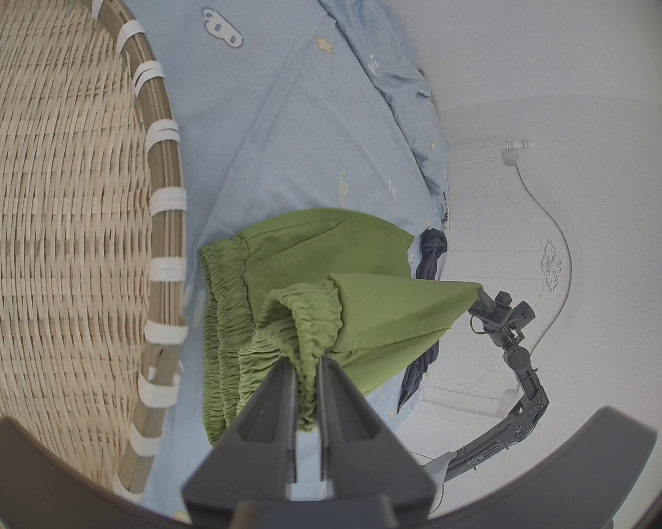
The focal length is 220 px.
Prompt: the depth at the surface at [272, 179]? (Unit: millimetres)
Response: About 188 millimetres

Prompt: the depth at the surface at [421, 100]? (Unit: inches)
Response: About 21.0 inches

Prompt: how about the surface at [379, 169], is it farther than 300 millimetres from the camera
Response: Yes

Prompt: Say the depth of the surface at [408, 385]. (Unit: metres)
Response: About 0.651 metres

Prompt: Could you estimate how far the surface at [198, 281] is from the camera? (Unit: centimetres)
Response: About 13.8 centimetres

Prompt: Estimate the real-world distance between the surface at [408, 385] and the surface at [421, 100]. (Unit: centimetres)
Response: About 89.0 centimetres

